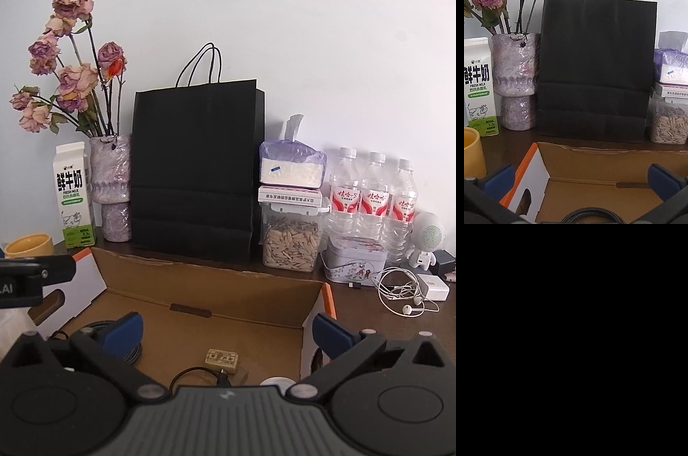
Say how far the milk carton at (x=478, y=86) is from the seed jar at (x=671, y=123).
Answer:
roughly 17.7 inches
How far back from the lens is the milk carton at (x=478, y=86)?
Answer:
Estimated at 17.0 inches.
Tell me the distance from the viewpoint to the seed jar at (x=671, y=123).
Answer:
About 17.8 inches.
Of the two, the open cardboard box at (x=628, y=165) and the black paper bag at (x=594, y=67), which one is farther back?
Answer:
The black paper bag is further away.
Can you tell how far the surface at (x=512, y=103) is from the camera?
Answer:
It's about 19.5 inches away.
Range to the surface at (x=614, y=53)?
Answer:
16.9 inches.
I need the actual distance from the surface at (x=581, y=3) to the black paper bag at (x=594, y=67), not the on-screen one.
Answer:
roughly 5.8 inches
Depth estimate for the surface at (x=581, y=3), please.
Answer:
Around 16.3 inches.
